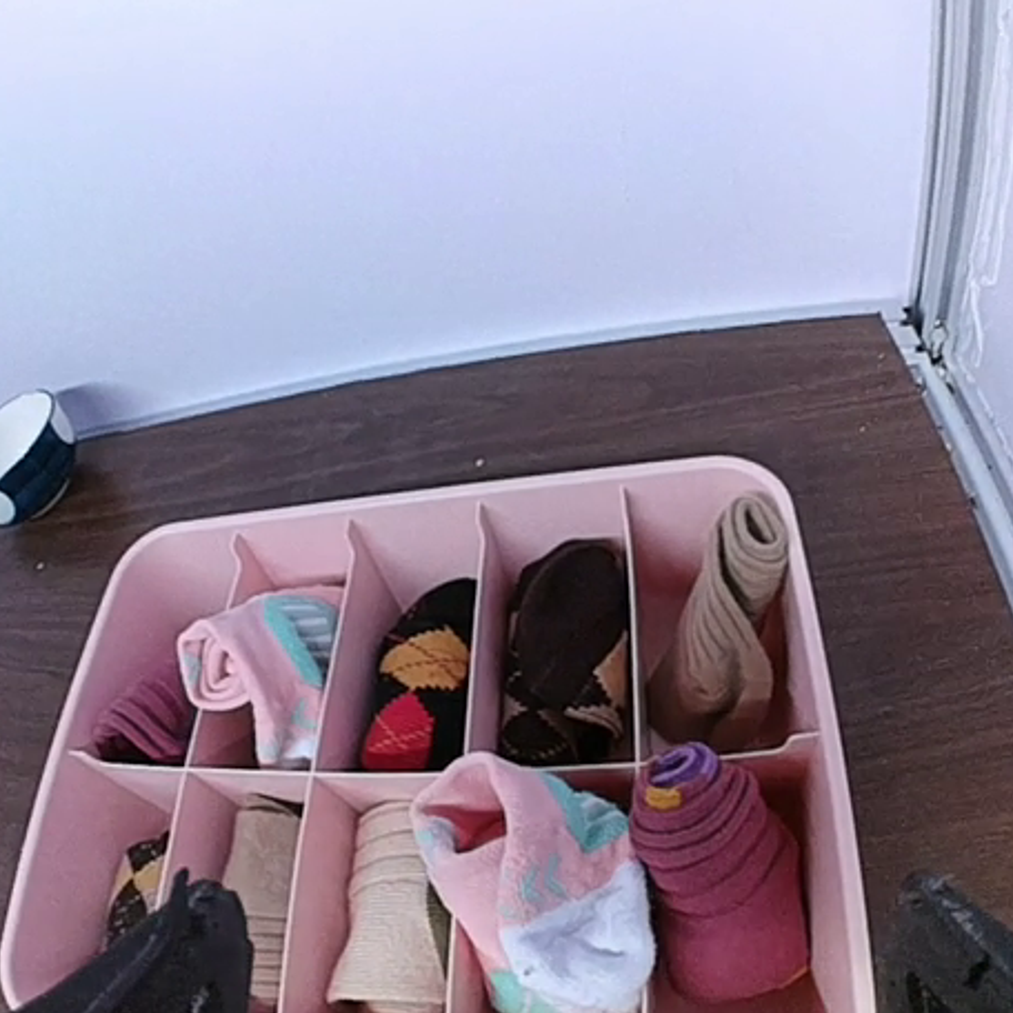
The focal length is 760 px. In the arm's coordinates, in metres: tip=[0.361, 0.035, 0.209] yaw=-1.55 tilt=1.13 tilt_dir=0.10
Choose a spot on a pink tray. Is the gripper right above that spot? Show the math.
Pink tray: pixel (394, 545)
Spot straight below the gripper: (641, 1003)
Offset right in the image ≈ -0.097 m
Offset up in the image ≈ 0.194 m
Image right, in the arm's axes = (cos(yaw), sin(yaw)) = (cos(-1.55), sin(-1.55)) = (0.021, -1.000)
Image up, in the arm's axes = (-sin(yaw), cos(yaw)) = (1.000, 0.021)
Move = offset right * image right + offset up * image up = -0.097 * (0.021, -1.000) + 0.194 * (1.000, 0.021) = (0.192, 0.101) m
Target = tip + move = (0.361, 0.035) + (0.192, 0.101) = (0.553, 0.136) m
Distance to move = sqrt(0.192^2 + 0.101^2) = 0.217 m
Lined up (within 0.02 m)? 0.217 >= 0.02, so no
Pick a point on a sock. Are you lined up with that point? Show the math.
Sock: pixel (423, 665)
Spot straight below the gripper: (641, 1003)
Offset right in the image ≈ -0.083 m
Offset up in the image ≈ 0.139 m
Image right, in the arm's axes = (cos(yaw), sin(yaw)) = (cos(-1.55), sin(-1.55)) = (0.021, -1.000)
Image up, in the arm's axes = (-sin(yaw), cos(yaw)) = (1.000, 0.021)
Move = offset right * image right + offset up * image up = -0.083 * (0.021, -1.000) + 0.139 * (1.000, 0.021) = (0.137, 0.086) m
Target = tip + move = (0.361, 0.035) + (0.137, 0.086) = (0.498, 0.121) m
Distance to move = sqrt(0.137^2 + 0.086^2) = 0.162 m
Lined up (within 0.02 m)? 0.162 >= 0.02, so no
